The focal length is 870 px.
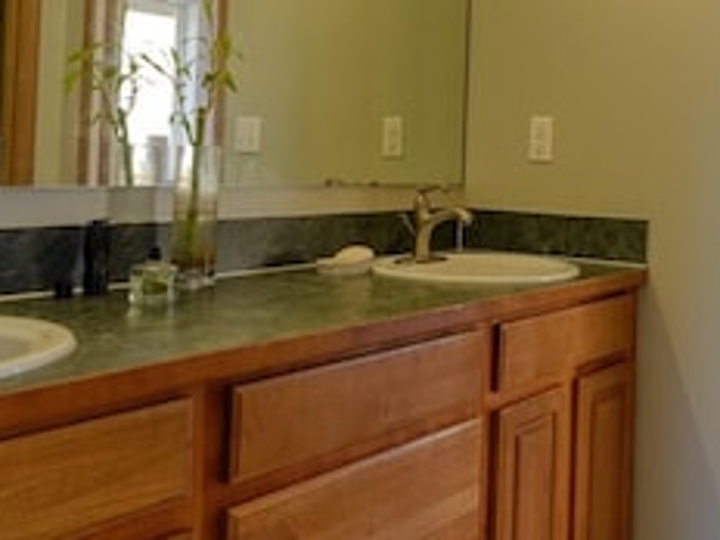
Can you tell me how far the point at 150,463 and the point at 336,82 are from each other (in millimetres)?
1136

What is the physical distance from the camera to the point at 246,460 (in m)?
1.25

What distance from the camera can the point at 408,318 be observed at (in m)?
1.43

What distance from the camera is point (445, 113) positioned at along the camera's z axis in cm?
228

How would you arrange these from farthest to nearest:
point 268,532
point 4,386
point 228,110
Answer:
point 228,110
point 268,532
point 4,386

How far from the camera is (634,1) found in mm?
1940

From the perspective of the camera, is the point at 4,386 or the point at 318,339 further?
the point at 318,339

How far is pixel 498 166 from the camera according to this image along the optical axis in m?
2.26

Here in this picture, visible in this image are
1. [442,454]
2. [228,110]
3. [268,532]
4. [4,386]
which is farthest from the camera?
[228,110]

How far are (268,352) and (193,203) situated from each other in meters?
0.53

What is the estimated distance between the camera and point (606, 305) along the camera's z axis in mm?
1896

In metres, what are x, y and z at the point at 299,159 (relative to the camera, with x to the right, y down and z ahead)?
(-0.12, -0.25, 2.01)

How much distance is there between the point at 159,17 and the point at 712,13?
46.0 inches

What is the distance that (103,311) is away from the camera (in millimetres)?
1487

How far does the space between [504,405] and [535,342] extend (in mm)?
135

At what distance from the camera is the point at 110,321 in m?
1.41

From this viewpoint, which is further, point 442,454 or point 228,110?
point 228,110

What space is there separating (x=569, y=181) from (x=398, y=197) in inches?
16.9

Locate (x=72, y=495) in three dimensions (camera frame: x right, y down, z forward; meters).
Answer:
(-0.29, 0.24, 1.10)

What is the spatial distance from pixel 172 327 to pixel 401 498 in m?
0.45

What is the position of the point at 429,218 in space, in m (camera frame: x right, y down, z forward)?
(0.18, -0.13, 2.11)

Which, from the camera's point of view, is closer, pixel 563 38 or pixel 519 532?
pixel 519 532

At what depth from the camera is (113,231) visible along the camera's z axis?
5.49 ft
